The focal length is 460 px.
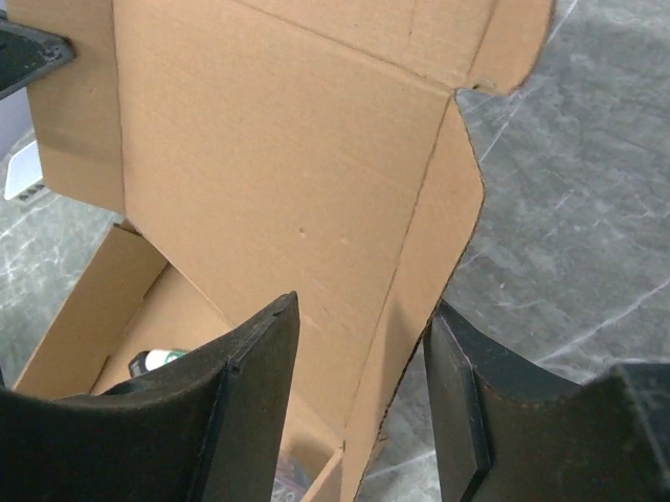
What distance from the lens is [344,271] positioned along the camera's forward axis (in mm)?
197

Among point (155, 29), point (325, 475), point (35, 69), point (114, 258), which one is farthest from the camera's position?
point (114, 258)

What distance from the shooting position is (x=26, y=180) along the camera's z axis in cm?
59.1

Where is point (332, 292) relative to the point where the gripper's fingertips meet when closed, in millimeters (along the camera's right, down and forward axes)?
(-10, 1, 58)

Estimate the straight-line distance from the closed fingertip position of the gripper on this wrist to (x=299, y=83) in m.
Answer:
0.098

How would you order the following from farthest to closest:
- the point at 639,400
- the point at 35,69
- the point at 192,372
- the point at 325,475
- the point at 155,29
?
the point at 35,69, the point at 155,29, the point at 325,475, the point at 192,372, the point at 639,400

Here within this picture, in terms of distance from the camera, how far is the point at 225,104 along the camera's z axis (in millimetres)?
232

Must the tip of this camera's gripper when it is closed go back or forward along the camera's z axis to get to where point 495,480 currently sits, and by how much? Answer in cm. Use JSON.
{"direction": "back", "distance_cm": 8.6}

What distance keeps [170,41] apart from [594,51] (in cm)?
27.2

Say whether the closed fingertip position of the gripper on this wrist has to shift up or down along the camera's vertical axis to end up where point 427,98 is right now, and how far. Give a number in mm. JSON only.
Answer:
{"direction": "up", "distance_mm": 67}

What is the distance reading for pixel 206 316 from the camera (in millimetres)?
393

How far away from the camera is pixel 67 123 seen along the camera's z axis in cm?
33.3

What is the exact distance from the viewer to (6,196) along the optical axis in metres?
0.599

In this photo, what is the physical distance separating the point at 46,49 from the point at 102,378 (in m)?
0.272

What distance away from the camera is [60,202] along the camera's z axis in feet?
1.890

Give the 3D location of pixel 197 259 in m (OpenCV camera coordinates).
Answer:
(-0.088, 0.006, 0.302)

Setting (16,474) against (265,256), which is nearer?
(16,474)

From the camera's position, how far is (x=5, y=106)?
664 mm

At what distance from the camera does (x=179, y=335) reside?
40.1 centimetres

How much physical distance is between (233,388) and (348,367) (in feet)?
0.441

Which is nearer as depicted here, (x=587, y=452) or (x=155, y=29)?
(x=587, y=452)

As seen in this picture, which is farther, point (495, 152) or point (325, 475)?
point (495, 152)

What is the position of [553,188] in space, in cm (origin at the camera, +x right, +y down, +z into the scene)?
(14.1, -4.0, 28.1)

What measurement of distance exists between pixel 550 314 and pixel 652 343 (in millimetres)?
55

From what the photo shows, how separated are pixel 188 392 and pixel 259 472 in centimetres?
4.1

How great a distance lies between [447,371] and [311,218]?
123 mm

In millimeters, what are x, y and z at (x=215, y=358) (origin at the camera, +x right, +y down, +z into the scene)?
(-24, 22, 94)
